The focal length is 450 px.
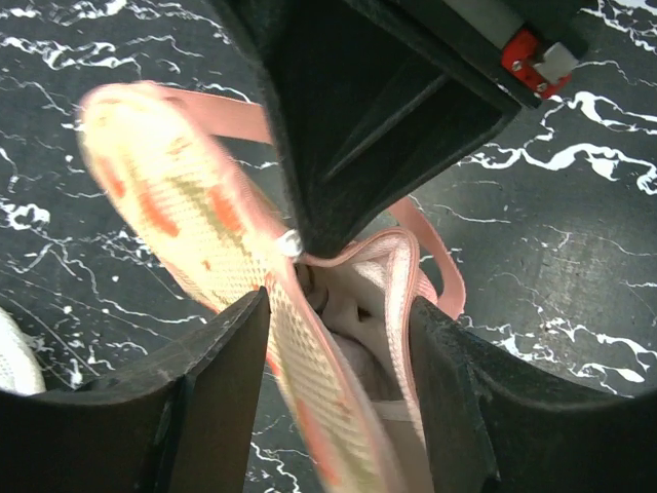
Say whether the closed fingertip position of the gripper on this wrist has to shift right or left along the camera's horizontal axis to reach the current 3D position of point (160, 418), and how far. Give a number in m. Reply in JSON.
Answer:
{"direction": "left", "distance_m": 0.028}

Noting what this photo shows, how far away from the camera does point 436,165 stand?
121mm

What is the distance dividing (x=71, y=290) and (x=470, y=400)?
1.241ft

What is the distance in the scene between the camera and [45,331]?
14.50 inches

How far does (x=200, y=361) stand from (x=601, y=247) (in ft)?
0.951

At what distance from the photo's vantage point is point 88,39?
42.6 cm

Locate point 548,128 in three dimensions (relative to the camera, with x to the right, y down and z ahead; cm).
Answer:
(15.9, -8.5, 31.3)

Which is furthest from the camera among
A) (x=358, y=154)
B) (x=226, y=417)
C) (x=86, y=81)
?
(x=86, y=81)

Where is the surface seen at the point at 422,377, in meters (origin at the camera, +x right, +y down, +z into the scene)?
(0.027, 0.037, 0.124)

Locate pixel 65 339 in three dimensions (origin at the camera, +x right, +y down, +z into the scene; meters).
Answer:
(-0.213, 0.075, 0.363)

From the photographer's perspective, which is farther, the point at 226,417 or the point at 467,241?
the point at 467,241

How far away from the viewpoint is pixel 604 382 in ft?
0.891

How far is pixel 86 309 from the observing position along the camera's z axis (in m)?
0.364

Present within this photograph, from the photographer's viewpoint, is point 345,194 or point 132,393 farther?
point 345,194

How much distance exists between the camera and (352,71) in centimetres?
10.5

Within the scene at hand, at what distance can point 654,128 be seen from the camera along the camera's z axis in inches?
11.69

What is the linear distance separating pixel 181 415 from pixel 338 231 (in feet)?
0.264

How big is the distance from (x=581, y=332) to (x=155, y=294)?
0.310 metres

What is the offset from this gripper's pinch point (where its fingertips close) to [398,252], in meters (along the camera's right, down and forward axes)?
(0.021, -0.018, 0.002)

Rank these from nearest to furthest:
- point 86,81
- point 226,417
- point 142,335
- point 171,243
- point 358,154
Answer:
point 226,417 → point 358,154 → point 171,243 → point 142,335 → point 86,81

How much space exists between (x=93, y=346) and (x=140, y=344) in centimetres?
4.1

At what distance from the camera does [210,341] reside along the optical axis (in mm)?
101

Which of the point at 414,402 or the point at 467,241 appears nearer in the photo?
the point at 414,402

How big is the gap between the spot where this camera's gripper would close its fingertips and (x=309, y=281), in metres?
0.017

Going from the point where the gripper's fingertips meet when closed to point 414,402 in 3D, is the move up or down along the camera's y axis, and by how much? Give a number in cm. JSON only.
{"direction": "down", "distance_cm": 2.8}

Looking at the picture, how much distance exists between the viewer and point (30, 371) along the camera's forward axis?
320mm

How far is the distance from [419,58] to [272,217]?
0.275ft
